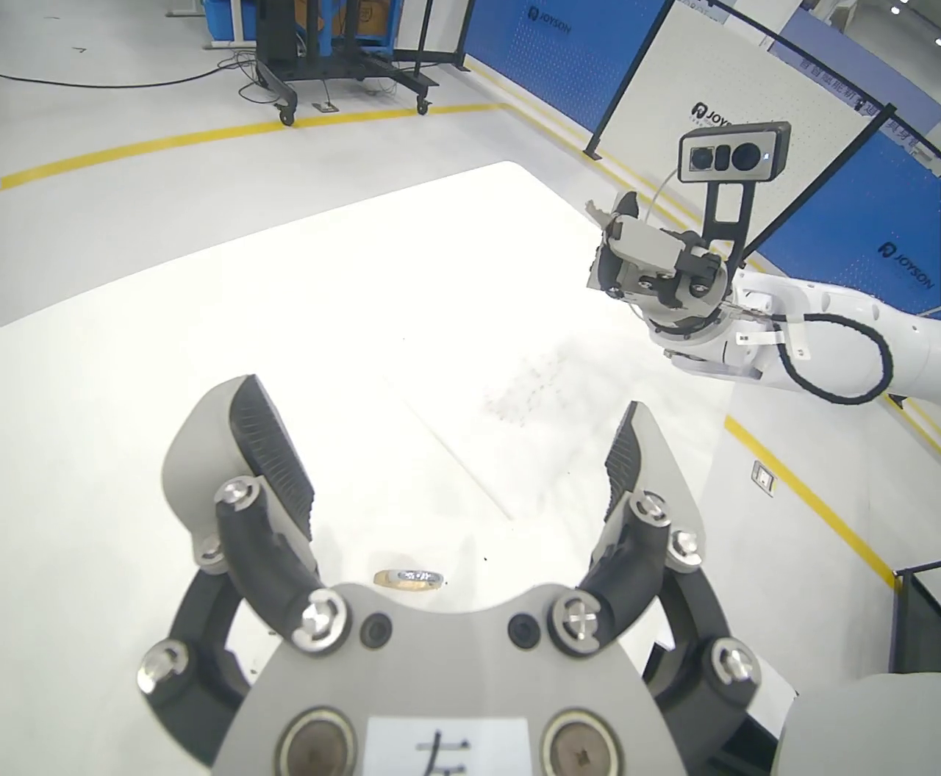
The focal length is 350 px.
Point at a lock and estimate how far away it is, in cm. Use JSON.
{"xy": [409, 578], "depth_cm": 27.4}
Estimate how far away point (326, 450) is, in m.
0.306
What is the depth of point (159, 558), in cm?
23.1
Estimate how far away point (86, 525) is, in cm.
22.5
